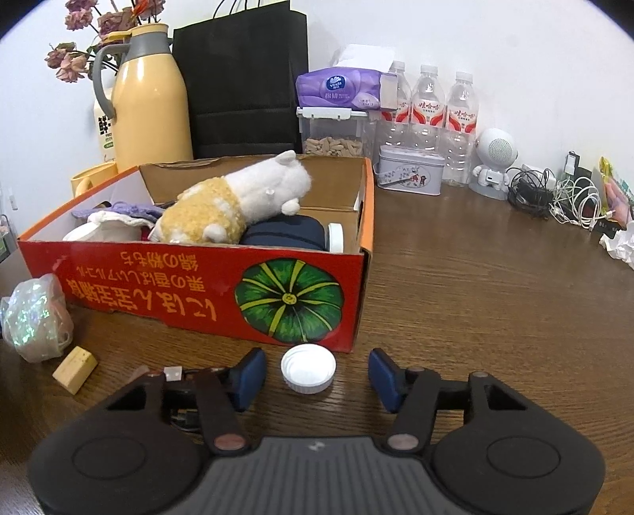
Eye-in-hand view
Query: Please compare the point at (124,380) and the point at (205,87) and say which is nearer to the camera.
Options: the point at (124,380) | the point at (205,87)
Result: the point at (124,380)
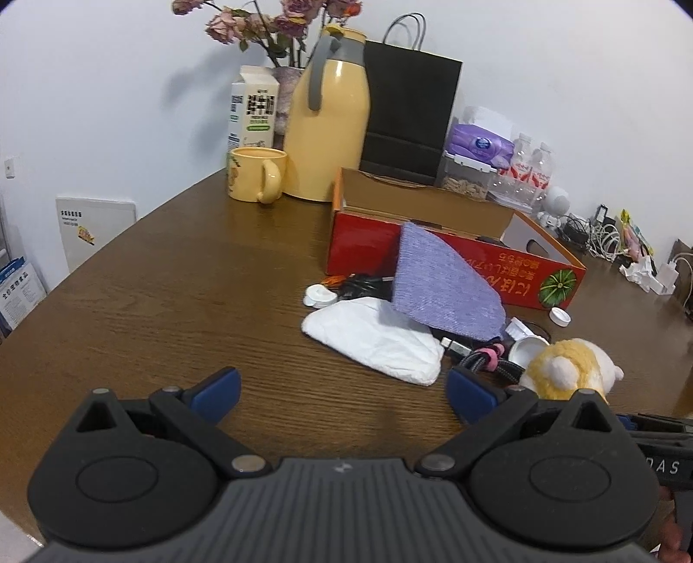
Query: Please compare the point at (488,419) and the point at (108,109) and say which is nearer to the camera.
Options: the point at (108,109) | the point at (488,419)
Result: the point at (488,419)
